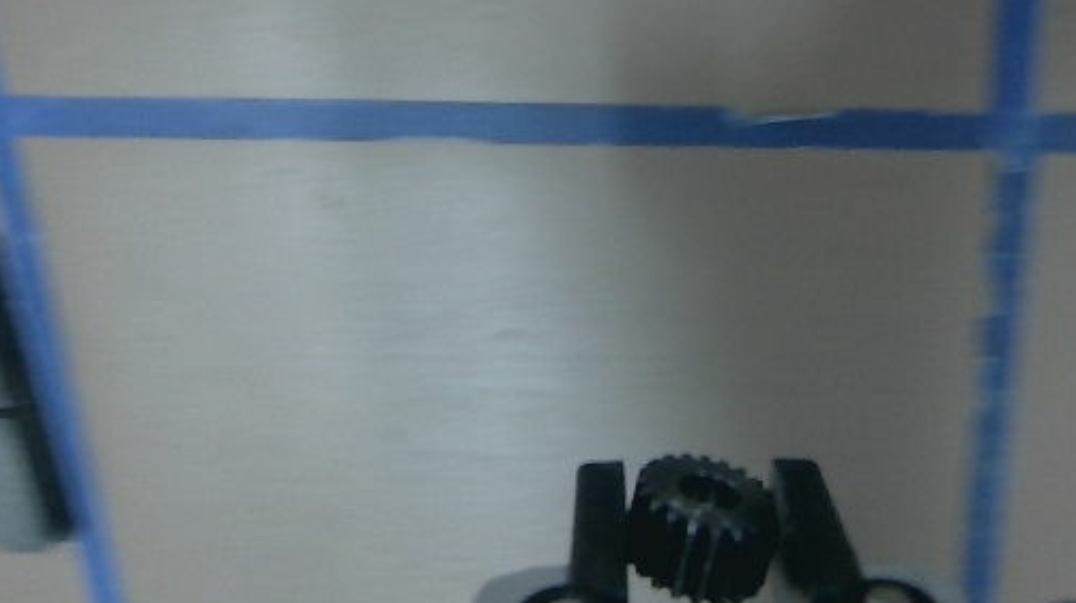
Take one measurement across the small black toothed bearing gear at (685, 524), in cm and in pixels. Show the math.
True span ≈ 2.2 cm
Edges: (629, 507), (773, 551)
Span in the image = √((773 − 629)² + (551 − 507)²) = 151 px
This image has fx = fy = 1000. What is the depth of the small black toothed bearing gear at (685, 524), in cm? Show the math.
Depth = focal length × true span ÷ span in the image = 1000 × 2.2 ÷ 151 = 14.6 cm
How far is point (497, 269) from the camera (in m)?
0.244
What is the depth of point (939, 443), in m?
0.253
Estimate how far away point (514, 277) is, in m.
0.244
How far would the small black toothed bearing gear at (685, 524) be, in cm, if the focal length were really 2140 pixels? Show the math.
Depth = focal length × true span ÷ span in the image = 2140 × 2.2 ÷ 151 = 31.2 cm
